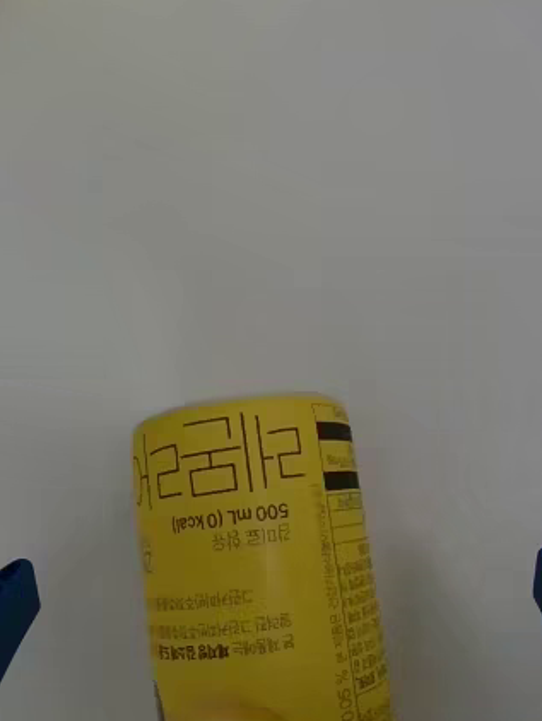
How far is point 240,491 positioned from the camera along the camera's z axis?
165mm

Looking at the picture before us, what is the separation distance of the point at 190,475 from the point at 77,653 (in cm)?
10.0

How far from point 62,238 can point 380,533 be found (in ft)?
0.527

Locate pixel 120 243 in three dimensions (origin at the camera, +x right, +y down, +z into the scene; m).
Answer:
(-0.056, -0.044, 0.255)

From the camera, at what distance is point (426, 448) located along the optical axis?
215 mm

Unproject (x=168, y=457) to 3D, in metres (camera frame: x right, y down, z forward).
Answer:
(-0.026, 0.025, 0.173)

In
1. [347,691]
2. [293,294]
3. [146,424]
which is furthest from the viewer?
[293,294]

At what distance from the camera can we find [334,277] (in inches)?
9.25

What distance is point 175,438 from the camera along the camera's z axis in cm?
17.3

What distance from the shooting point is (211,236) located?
0.248 meters

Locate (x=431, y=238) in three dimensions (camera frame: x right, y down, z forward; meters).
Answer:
(0.055, -0.042, 0.230)

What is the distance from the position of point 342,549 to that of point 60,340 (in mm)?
137

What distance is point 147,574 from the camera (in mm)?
174

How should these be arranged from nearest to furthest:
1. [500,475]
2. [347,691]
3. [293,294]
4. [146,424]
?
[347,691]
[146,424]
[500,475]
[293,294]

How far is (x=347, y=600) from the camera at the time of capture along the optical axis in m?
0.166

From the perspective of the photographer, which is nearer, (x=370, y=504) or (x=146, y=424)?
(x=146, y=424)

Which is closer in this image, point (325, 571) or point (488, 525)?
point (325, 571)

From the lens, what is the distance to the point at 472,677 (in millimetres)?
198

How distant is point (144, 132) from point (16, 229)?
0.205 feet

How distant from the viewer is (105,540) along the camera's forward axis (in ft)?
0.759

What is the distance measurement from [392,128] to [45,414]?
162 mm

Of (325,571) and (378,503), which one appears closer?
(325,571)

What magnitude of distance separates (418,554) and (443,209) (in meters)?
0.116
